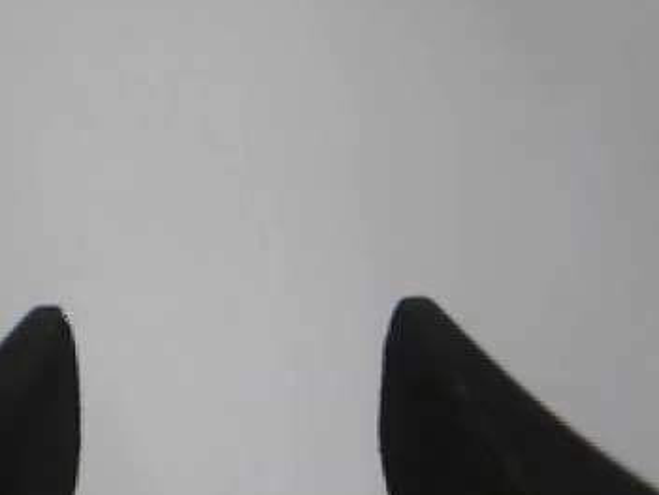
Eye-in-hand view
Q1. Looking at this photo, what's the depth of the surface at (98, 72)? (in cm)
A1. 41.4

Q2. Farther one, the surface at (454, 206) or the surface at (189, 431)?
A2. surface at (454, 206)

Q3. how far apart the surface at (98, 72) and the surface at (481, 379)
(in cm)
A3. 35.0

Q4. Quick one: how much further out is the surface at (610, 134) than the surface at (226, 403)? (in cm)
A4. 8.1

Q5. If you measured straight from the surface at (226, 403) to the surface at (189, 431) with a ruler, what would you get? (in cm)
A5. 1.7

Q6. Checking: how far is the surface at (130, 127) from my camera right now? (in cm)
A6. 39.7

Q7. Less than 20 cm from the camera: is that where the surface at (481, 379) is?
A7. yes

